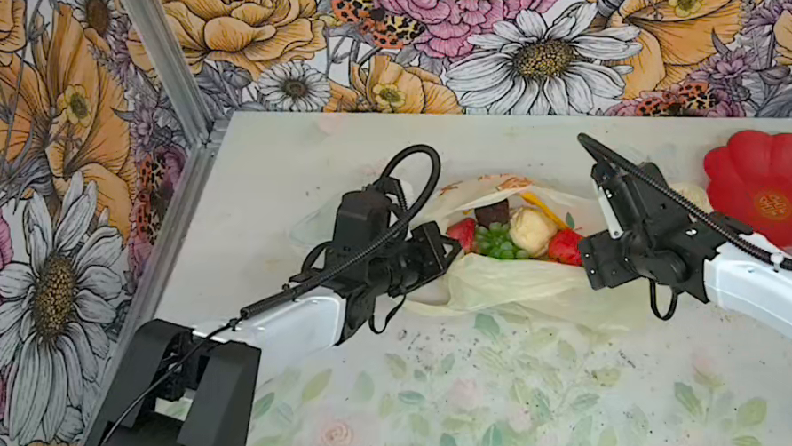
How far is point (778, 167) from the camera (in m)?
1.171
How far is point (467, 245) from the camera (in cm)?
102.3
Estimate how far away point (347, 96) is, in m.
1.240
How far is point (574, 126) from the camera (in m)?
1.251
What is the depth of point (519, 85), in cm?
121.9
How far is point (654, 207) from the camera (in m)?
0.698
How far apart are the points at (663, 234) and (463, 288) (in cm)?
31.5
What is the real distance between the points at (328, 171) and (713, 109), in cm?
71.8
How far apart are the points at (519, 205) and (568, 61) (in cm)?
29.3
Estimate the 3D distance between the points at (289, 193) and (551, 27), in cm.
51.9
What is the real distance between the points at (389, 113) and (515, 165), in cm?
27.6
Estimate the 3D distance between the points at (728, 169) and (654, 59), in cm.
22.7
